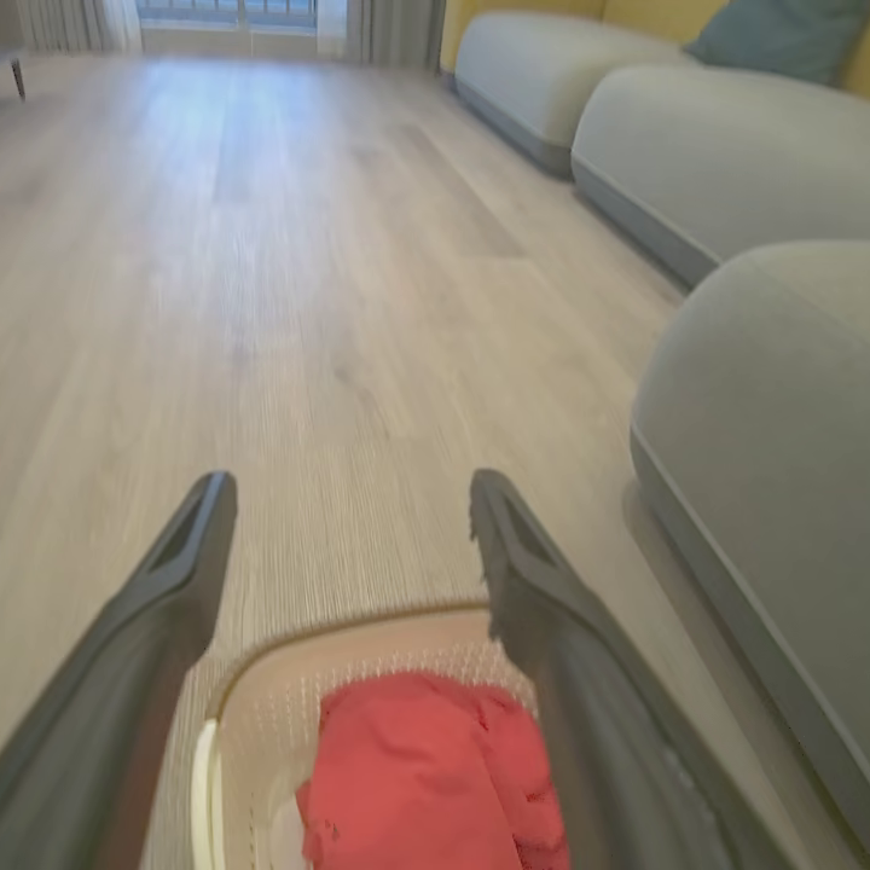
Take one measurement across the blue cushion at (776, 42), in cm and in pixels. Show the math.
Actual span ~ 41.1 cm
Endpoints: (695, 42), (856, 42)
Span in pixels = 856 - 695 = 161 px
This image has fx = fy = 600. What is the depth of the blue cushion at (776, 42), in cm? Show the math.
Depth = focal length * actual span / span in pixels = 600 * 41.1 / 161 = 153.2 cm
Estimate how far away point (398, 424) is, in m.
0.843
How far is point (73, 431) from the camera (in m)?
0.781
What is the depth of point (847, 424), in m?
0.419
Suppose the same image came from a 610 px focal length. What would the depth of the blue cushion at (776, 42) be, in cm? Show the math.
Depth = focal length * actual span / span in pixels = 610 * 41.1 / 161 = 155.7 cm
